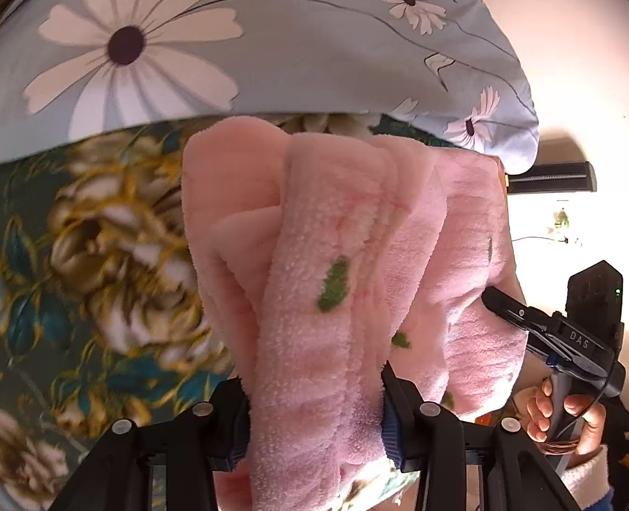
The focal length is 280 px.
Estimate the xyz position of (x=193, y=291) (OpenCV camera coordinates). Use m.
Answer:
(-0.095, 0.027, 0.205)

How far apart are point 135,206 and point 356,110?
22.4 centimetres

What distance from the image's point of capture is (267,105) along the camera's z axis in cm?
22.0

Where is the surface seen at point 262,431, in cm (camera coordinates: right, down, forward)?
(-1.5, 5.0, 6.8)

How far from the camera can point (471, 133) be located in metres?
0.343

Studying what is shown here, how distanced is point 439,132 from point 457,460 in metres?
0.376

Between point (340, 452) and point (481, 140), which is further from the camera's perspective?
point (481, 140)

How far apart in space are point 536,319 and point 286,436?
0.241 meters

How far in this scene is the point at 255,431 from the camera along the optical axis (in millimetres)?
69

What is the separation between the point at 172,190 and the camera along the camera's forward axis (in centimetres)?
19.5

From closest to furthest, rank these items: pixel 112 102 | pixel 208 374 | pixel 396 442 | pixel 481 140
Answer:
pixel 396 442
pixel 112 102
pixel 208 374
pixel 481 140

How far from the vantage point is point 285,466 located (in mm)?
68

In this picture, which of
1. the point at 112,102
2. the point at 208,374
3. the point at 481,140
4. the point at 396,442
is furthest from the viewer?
the point at 481,140

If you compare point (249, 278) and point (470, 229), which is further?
point (470, 229)

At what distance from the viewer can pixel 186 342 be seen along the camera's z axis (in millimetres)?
202

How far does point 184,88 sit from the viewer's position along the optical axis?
175mm

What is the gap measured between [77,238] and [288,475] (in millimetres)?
210

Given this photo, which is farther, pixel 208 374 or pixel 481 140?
pixel 481 140

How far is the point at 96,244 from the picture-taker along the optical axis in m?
0.165

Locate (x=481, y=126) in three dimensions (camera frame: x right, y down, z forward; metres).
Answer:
(0.253, -0.199, 0.341)

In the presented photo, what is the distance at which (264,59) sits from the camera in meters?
0.186

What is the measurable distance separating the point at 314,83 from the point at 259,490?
283 millimetres

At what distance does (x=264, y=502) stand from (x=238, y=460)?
0.022 meters
